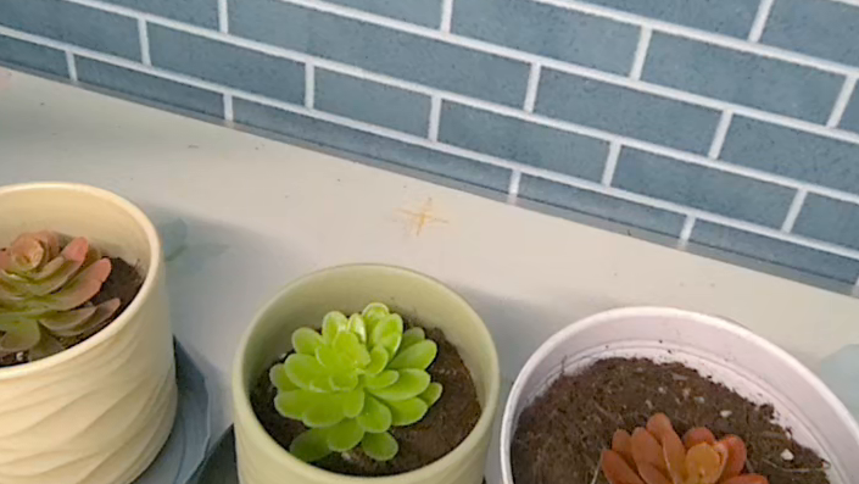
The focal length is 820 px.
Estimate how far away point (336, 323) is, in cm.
33.4
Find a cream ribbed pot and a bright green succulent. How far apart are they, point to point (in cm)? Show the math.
Cream ribbed pot: at (37, 437), depth ≈ 30.8 cm
Bright green succulent: at (353, 385), depth ≈ 31.2 cm
Gap across the image ≈ 12.0 cm
Depth gap = 31.2 − 30.8 = 0.4 cm
Total distance = √(gap across the image² + depth gap²) = √(12.0² + 0.4²) = 12.0 cm
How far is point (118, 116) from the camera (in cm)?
56.4
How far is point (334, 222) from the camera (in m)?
0.519
